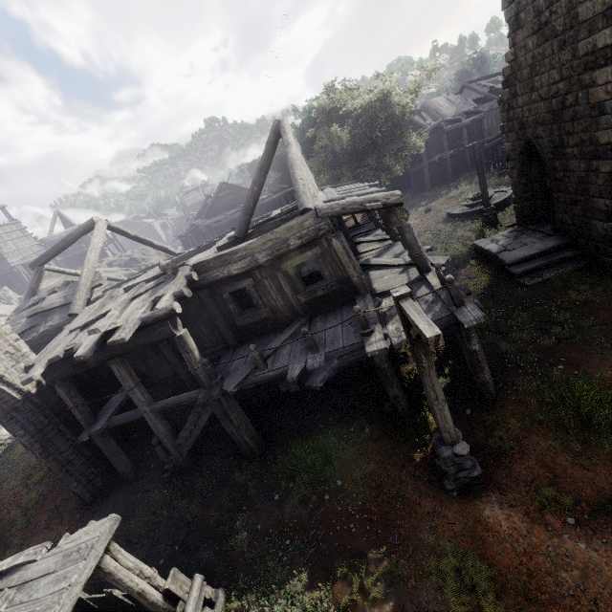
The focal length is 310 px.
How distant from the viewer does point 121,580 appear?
5023mm

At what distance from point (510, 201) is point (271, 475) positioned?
21.7 meters

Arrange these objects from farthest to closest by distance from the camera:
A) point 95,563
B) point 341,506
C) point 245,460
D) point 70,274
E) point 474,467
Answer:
point 70,274, point 245,460, point 341,506, point 474,467, point 95,563

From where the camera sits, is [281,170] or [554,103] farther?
[281,170]

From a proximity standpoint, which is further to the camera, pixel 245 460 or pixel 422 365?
pixel 245 460

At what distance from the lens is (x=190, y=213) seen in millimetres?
56344

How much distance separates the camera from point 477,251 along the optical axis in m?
15.5

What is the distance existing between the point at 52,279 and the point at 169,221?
70.6 m

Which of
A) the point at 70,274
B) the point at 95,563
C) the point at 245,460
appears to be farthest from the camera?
the point at 70,274

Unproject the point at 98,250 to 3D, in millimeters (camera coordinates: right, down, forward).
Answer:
(-8751, -2354, 12875)

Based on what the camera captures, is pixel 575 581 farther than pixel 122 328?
No

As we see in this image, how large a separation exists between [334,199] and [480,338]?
22.8ft

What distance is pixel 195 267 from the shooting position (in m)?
9.93

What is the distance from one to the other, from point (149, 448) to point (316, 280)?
1235 centimetres

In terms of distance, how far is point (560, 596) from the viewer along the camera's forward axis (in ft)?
15.7

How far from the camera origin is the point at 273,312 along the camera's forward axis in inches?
405

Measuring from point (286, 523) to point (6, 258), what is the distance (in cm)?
3623

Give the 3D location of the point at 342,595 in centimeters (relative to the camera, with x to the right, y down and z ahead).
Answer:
(70, 547, 579)

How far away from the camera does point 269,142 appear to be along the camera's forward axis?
11.6m

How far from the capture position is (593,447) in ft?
20.8

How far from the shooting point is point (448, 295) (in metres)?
7.84

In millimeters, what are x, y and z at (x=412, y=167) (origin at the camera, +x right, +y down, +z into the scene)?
(10867, -14083, 31188)

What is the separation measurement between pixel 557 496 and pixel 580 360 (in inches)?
155
